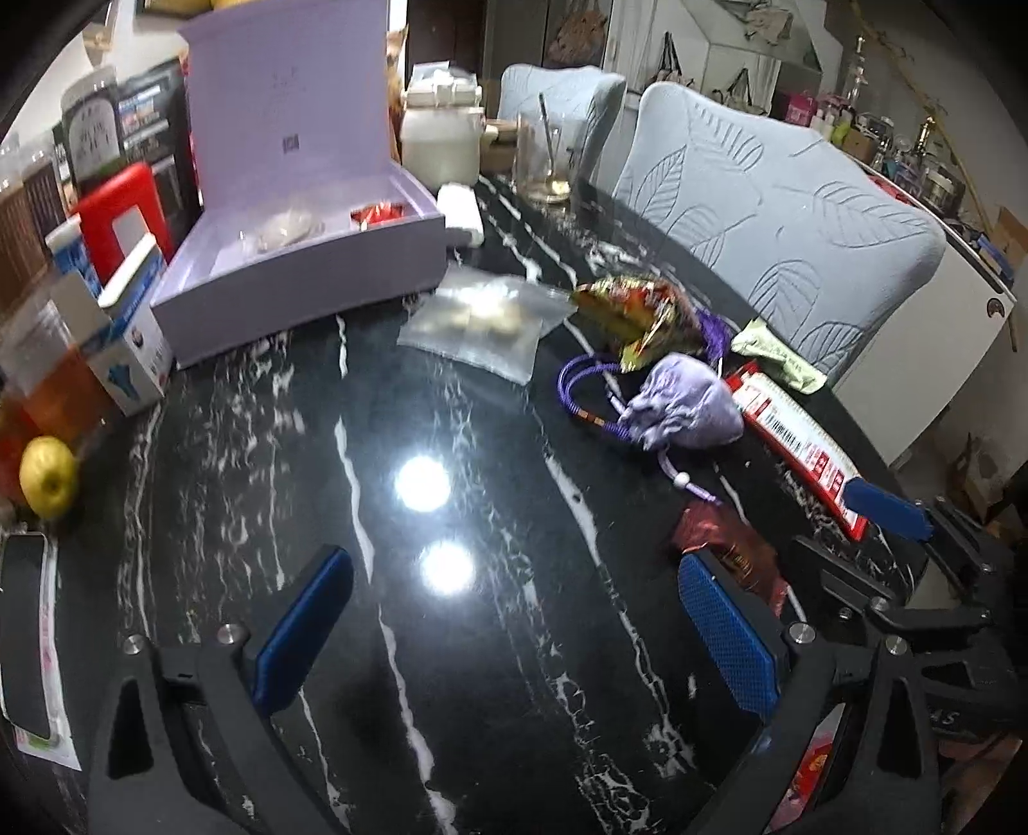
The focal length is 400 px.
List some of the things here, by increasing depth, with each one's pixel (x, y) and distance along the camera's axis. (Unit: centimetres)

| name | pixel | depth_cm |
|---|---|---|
| dark red snack packet | [750, 560] | 14.7 |
| purple drawstring pouch | [682, 401] | 17.9 |
| red and white packet | [825, 467] | 18.7 |
| gold snack wrapper | [653, 318] | 20.5 |
| clear plastic bag | [496, 324] | 21.3 |
| light green snack packet | [755, 340] | 25.8 |
| dark red snack packet | [368, 216] | 29.2 |
| clear plastic bag | [270, 228] | 30.3 |
| white plastic canister | [443, 127] | 32.5 |
| glass cup | [541, 171] | 38.2 |

